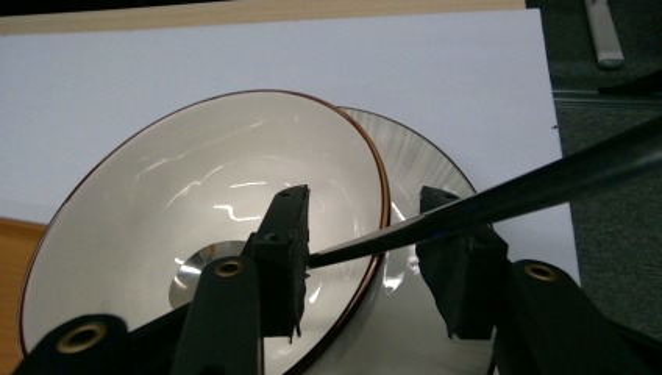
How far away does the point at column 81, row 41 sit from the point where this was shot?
About 0.380 m from the camera.
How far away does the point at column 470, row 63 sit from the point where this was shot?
About 0.235 m from the camera.
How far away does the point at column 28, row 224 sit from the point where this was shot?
About 0.207 m from the camera.
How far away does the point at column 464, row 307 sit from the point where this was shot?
About 0.071 m from the camera.
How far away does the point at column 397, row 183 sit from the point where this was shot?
About 0.173 m from the camera.
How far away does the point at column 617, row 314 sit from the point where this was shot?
About 0.733 m from the camera.
